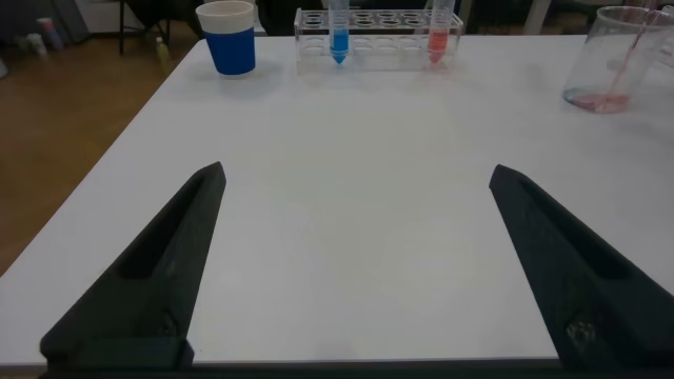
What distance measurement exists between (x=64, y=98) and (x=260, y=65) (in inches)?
81.95

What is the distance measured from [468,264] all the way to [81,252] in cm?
30.8

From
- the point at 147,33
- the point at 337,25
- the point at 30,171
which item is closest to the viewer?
the point at 337,25

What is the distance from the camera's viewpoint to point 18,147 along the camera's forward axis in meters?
1.62

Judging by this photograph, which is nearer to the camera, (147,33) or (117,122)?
(117,122)

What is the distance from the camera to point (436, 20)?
0.48 metres

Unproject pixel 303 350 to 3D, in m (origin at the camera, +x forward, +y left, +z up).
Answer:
(0.215, 0.017, -0.102)

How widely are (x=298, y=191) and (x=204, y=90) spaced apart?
10.02 inches

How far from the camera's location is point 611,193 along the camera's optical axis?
1.055 feet

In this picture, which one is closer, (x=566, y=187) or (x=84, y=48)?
(x=566, y=187)

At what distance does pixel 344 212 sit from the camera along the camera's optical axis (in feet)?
1.00

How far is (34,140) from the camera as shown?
1666 mm

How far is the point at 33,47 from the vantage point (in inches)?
96.82

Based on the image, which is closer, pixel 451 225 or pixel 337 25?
pixel 451 225

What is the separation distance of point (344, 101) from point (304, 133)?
0.294 ft

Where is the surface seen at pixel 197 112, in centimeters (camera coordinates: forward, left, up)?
(43.3, 17.1, 9.8)

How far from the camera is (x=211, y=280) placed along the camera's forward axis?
25.2 cm

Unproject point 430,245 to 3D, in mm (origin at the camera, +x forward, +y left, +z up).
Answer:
(275, -80, -46)

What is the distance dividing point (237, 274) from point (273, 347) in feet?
0.21

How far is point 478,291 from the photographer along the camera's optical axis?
0.24 meters

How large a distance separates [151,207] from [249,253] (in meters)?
0.11

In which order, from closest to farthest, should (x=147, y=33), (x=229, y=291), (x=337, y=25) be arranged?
(x=229, y=291)
(x=337, y=25)
(x=147, y=33)

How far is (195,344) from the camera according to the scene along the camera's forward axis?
0.711 ft
